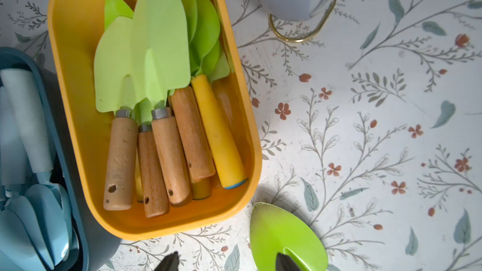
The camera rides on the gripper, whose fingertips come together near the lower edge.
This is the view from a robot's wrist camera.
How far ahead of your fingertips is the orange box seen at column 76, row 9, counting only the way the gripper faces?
6.6 inches
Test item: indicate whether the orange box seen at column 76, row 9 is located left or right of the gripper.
left
